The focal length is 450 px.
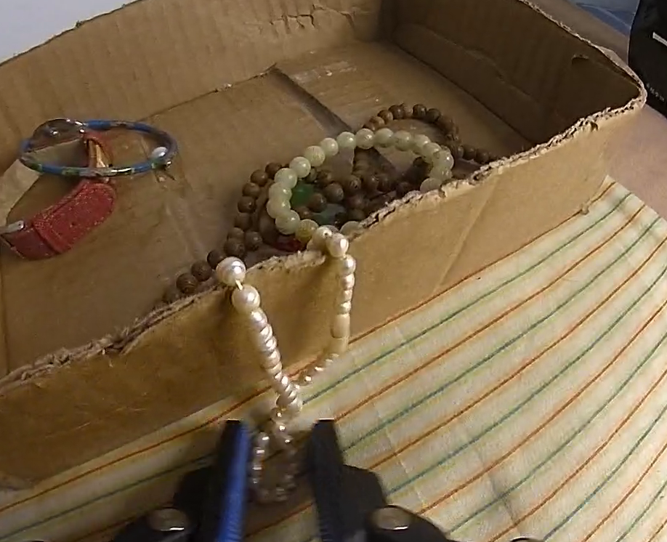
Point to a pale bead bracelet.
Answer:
(282, 192)

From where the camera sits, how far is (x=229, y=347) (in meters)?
0.089

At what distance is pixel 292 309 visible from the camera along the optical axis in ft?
0.291

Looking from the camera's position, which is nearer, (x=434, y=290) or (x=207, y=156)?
(x=434, y=290)

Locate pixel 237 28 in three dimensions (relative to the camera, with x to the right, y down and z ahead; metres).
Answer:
(-0.045, -0.126, 0.203)

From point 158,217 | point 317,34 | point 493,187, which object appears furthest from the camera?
point 317,34

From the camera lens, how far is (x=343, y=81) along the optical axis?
0.692ft

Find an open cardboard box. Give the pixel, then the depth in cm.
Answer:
[434,232], 10.0 cm

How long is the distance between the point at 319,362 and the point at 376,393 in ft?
0.070

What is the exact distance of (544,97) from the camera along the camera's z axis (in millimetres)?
173

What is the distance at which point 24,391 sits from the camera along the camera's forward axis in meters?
0.061

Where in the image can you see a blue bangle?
(114,171)

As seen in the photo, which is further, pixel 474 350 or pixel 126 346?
pixel 474 350

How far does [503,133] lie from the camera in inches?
7.49

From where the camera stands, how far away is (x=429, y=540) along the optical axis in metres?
0.068

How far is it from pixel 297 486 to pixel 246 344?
44 mm

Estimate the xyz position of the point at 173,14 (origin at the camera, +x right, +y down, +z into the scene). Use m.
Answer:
(-0.072, -0.127, 0.182)

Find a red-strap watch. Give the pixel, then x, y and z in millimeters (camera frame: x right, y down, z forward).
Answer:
[63, 214], at (-95, -22, 137)

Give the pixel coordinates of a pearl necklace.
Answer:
[267, 338]

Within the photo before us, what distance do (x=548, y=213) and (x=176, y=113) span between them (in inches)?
6.79

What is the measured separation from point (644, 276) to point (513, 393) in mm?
90

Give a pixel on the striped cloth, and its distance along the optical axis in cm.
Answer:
(579, 418), 11.9 cm

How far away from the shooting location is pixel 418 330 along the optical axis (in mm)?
137
